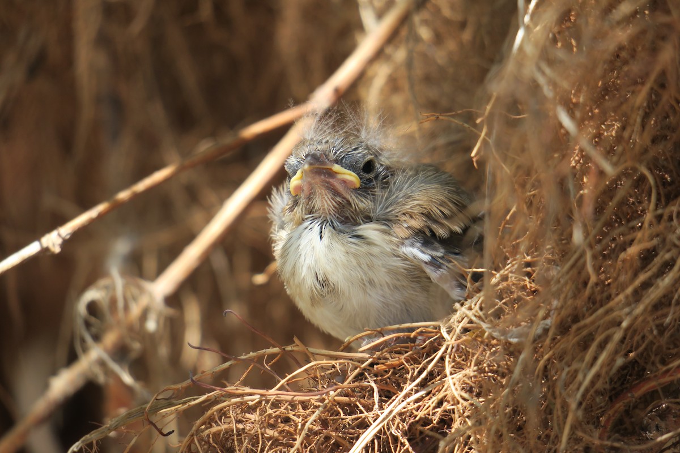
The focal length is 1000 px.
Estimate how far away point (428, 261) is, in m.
0.221
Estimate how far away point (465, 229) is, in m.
0.233
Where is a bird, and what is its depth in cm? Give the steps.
Location: (367, 232)
Edge pixels: (300, 140), (432, 320)
Size in the image = √((432 - 300)² + (320 - 140)²) = 223 px
True size ≈ 5.2 cm
Depth = focal length × true size / size in the image = 1000 × 5.2 / 223 = 23.3 cm
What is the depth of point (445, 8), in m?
0.286
